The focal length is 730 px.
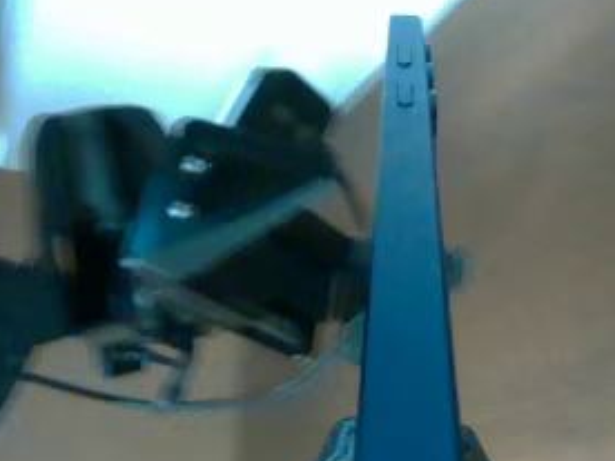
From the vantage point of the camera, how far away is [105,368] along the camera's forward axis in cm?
43.2

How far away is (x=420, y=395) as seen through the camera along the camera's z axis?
78 millimetres

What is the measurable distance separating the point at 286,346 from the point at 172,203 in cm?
10.8

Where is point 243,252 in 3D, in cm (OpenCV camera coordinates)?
(-2.7, 1.0, 33.7)

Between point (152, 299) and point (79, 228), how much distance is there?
0.07 m

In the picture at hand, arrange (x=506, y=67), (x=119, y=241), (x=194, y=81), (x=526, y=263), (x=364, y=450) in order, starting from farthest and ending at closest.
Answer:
(x=194, y=81)
(x=506, y=67)
(x=526, y=263)
(x=119, y=241)
(x=364, y=450)

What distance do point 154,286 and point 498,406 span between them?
321mm

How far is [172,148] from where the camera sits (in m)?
0.31

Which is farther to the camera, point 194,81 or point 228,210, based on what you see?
point 194,81

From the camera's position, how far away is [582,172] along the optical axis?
48.5 cm

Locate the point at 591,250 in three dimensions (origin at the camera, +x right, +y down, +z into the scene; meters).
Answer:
(0.192, 0.014, 0.467)

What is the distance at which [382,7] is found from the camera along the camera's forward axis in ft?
2.35

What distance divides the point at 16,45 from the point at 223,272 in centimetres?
60.0

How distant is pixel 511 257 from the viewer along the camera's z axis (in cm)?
54.5

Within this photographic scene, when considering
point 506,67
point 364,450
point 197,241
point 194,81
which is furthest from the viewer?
point 194,81

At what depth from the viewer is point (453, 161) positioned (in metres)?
0.64

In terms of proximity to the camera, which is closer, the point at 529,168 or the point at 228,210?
the point at 228,210

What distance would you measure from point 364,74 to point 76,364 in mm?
525

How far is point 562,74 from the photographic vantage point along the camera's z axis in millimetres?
521

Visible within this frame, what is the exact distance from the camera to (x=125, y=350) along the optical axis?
41.2 cm

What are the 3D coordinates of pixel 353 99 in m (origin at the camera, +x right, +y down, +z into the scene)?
(0.057, -0.158, 0.865)

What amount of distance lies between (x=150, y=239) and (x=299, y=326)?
10.8 centimetres

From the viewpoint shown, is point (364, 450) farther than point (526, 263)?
No
